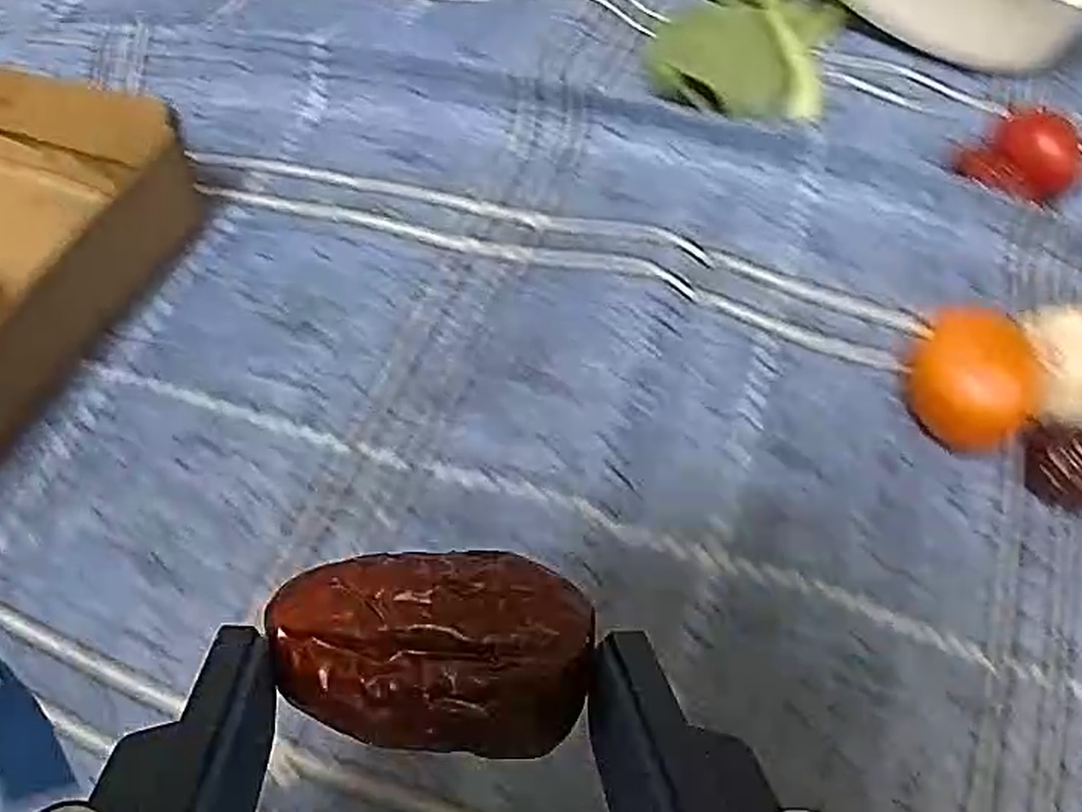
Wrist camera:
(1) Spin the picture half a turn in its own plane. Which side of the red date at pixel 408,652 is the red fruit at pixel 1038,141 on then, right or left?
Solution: Left
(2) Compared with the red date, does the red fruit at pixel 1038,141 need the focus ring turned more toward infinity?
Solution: Yes
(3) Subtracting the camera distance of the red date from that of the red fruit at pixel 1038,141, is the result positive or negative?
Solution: Positive
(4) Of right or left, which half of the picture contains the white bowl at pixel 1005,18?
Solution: Right
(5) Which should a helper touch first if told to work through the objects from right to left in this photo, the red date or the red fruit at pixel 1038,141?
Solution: The red fruit
